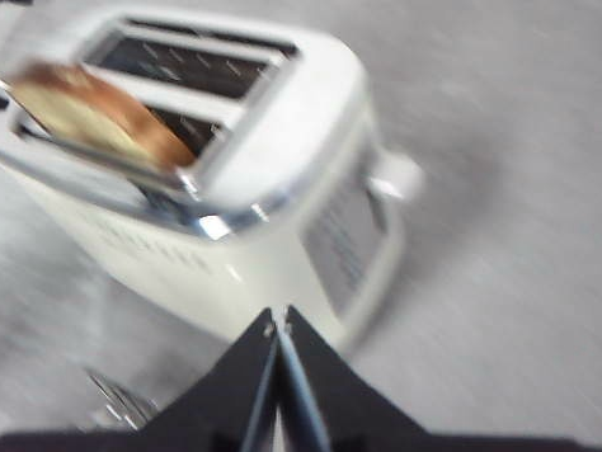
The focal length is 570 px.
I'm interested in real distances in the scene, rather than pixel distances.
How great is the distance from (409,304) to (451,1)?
0.359m

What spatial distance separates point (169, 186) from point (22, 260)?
0.330 metres

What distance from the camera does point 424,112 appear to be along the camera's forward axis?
532 millimetres

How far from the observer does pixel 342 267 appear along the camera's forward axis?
34.6cm

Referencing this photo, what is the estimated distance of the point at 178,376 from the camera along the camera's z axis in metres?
0.439

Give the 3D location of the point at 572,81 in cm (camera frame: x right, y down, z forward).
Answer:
(23.6, -12.6, 50.9)

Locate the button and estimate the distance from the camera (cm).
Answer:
(394, 177), 32.4 cm

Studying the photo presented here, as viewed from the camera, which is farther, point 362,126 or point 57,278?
point 57,278

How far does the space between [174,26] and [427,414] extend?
0.307m

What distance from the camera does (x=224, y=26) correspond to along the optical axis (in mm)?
368

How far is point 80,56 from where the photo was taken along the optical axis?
15.36 inches

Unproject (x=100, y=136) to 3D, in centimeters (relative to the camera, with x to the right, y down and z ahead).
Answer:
(-11.2, -5.0, 31.5)

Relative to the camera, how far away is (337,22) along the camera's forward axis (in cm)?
64.3

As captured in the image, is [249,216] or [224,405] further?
[249,216]

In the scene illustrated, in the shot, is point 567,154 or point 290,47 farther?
point 567,154

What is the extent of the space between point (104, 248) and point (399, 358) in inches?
8.61

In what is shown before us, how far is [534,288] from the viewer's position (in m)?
0.408

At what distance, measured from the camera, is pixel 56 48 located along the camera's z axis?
0.403 metres
